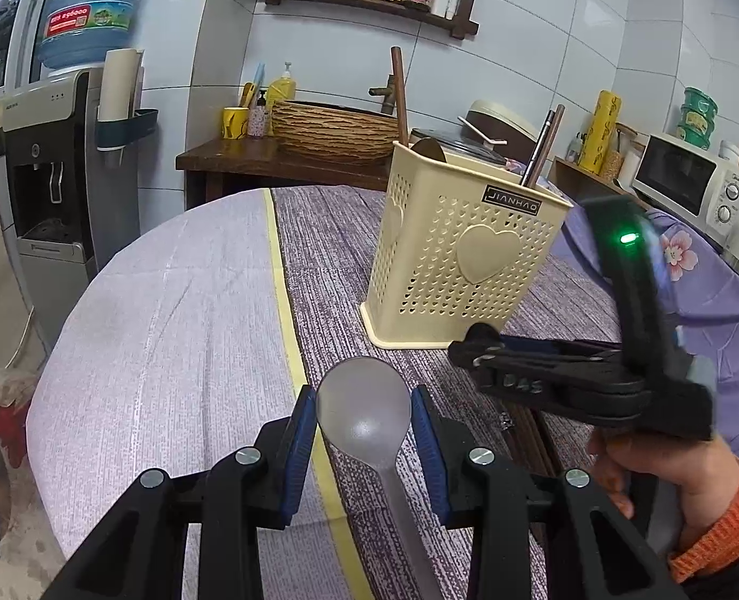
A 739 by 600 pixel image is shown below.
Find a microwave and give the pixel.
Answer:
[694, 183]

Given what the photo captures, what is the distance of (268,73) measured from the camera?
93.4 centimetres

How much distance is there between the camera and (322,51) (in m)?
0.905

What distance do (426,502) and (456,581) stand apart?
0.055m

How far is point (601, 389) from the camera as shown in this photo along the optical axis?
0.100 metres

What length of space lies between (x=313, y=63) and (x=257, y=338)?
3.632ft

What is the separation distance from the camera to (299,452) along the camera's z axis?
87mm

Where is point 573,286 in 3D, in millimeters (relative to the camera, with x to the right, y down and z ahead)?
(350, -25, 489)

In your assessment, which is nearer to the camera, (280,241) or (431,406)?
(431,406)

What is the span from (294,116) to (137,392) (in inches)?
29.09

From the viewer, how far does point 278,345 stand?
9.73 inches

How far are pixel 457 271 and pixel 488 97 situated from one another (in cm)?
115.3

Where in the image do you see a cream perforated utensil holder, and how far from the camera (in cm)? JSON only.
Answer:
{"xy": [462, 262], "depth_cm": 23.3}

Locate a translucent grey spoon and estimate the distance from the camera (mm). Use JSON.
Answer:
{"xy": [365, 410], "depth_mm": 118}

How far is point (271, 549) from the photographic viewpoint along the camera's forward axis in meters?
0.125

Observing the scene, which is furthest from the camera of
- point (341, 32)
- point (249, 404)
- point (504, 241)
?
point (341, 32)

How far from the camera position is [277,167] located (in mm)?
721

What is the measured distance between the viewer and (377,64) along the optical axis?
949mm

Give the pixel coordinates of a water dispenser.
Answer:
[50,177]

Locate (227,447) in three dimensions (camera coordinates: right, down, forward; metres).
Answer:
(-0.084, 0.087, 0.167)

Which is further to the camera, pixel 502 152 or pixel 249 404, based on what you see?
pixel 502 152

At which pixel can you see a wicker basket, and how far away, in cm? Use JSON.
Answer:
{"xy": [330, 129], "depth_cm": 70.8}
